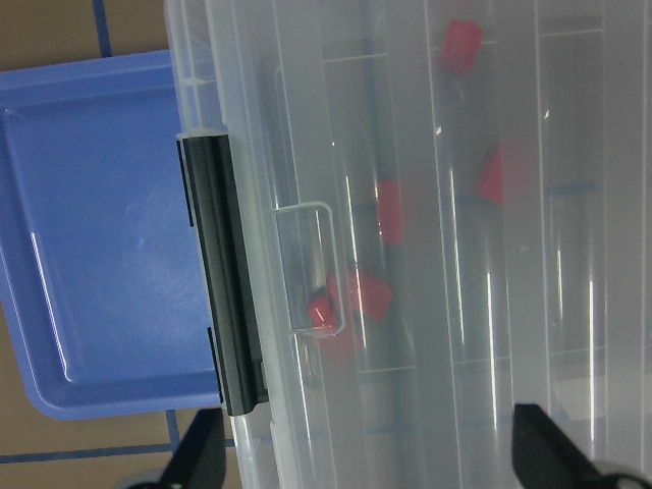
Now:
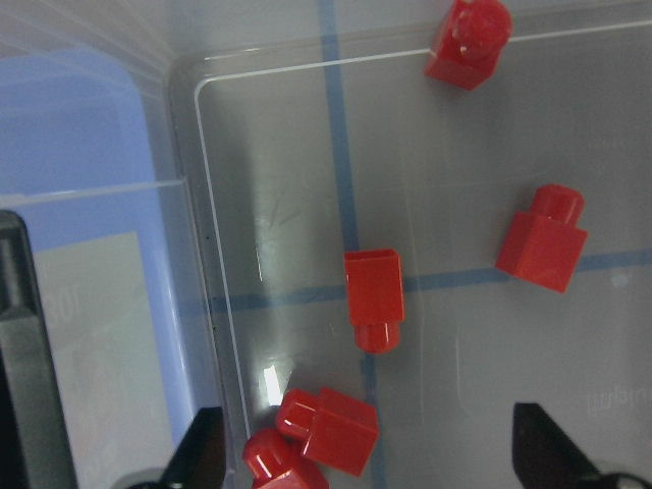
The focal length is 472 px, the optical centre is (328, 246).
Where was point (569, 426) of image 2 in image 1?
[517, 301]
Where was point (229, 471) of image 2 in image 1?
[292, 326]
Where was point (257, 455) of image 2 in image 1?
[315, 308]
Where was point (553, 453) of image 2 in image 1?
on the gripper
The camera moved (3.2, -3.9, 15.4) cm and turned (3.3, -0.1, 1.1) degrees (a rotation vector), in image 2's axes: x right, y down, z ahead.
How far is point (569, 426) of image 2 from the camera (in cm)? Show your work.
Same point in image 1: (517, 301)
Lens distortion: small
Corrected for the turn = (517, 301) rotated by (-3.3, 0.1, -1.1) degrees = (521, 325)
Parallax in y = 325 - 426 = -101 px
Pixels from centre = 325 - 246 = 79 px
Depth = (focal length * move down - pixels from centre * move ahead) / parallax = (472 * (-3.9) - 79 * 15.4) / (-101) = (-1840.8 - 1216.6) / (-101) = -3057.4 / (-101) = 30.3 cm
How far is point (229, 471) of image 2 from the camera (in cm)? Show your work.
Same point in image 1: (292, 326)
Lens distortion: small
Corrected for the turn = (292, 326) rotated by (-3.3, 0.1, -1.1) degrees = (294, 355)
Parallax in y = 355 - 471 = -116 px
Pixels from centre = 355 - 246 = 109 px
Depth = (focal length * move down - pixels from centre * move ahead) / parallax = (472 * (-3.9) - 109 * 15.4) / (-116) = (-1840.8 - 1678.6) / (-116) = -3519.4 / (-116) = 30.3 cm
